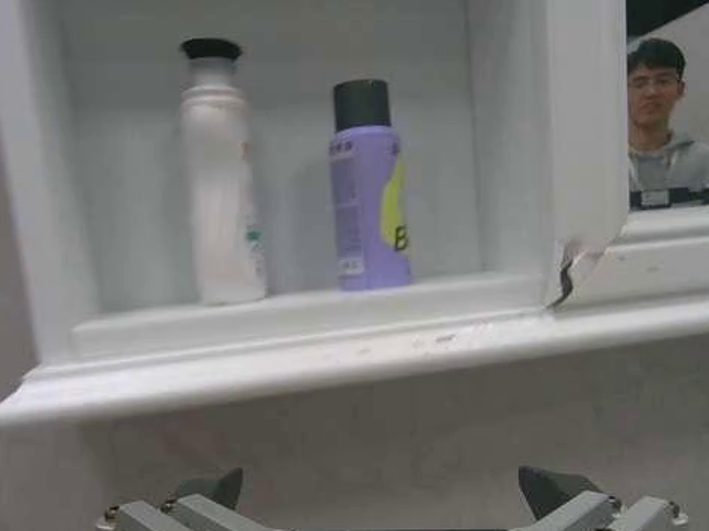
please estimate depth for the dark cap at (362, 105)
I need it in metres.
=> approximately 0.336 metres
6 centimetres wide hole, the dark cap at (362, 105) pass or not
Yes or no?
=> yes
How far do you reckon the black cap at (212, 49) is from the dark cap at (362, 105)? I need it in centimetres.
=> approximately 8.6 centimetres
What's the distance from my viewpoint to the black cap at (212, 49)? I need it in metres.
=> approximately 0.316 metres
